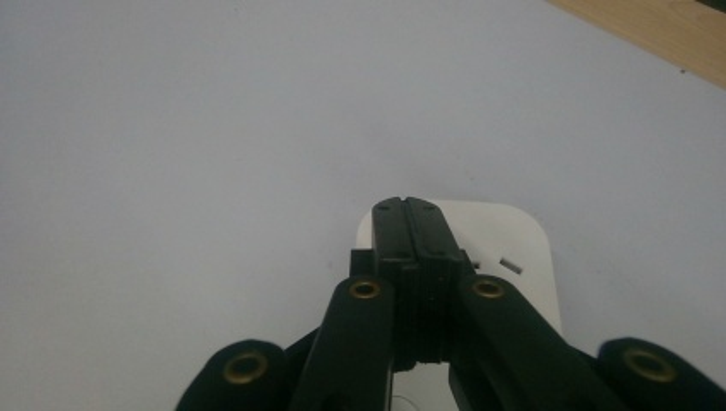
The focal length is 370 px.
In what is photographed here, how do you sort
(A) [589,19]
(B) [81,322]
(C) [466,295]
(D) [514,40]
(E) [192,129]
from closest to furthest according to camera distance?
1. (C) [466,295]
2. (B) [81,322]
3. (E) [192,129]
4. (D) [514,40]
5. (A) [589,19]

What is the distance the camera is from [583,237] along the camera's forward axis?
16.4cm

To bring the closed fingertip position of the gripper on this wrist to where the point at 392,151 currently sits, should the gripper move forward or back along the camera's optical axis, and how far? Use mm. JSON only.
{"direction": "forward", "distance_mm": 78}

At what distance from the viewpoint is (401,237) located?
0.265 feet

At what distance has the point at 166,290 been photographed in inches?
6.29

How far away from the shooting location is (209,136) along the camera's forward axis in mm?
199

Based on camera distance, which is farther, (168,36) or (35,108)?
(168,36)

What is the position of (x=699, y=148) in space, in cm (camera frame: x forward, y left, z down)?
(18.5, -16.8, -2.9)

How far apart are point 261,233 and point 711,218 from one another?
20.4cm

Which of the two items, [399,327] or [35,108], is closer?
[399,327]

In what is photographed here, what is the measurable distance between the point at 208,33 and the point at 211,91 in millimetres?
54

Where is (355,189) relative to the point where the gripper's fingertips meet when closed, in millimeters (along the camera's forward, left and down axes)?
(68, 12, -14)

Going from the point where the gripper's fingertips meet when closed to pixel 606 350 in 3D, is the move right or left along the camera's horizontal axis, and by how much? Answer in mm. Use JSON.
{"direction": "right", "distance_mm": 28}

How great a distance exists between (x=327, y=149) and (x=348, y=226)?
0.148ft

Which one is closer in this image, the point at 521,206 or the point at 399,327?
the point at 399,327

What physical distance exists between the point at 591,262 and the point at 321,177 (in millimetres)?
127

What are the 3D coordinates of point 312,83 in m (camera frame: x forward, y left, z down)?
(0.215, 0.029, -0.071)

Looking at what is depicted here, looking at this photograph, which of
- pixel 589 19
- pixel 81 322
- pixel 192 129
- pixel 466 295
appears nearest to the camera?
pixel 466 295

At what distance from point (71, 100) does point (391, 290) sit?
242 millimetres

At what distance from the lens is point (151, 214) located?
178mm

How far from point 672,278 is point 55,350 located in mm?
255

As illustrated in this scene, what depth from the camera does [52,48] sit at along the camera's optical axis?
0.780 feet

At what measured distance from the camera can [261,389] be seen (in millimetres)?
51

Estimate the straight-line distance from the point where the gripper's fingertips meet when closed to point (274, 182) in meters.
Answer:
0.090

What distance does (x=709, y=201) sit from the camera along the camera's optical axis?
6.72 inches

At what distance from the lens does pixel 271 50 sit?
0.230 metres

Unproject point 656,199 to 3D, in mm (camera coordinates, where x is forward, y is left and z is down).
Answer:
(172, -137, -3)
